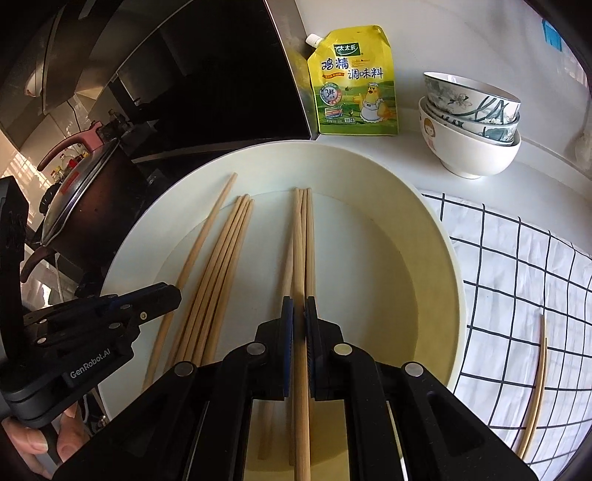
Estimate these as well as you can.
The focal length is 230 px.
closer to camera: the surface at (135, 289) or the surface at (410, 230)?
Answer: Going with the surface at (410, 230).
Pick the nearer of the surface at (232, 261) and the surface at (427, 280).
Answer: Should be the surface at (427, 280).
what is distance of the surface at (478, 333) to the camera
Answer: Estimated at 13.2 cm.
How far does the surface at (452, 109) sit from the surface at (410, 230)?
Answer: roughly 14.0 cm
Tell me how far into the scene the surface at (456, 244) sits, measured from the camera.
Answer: Maybe 17.3 cm.
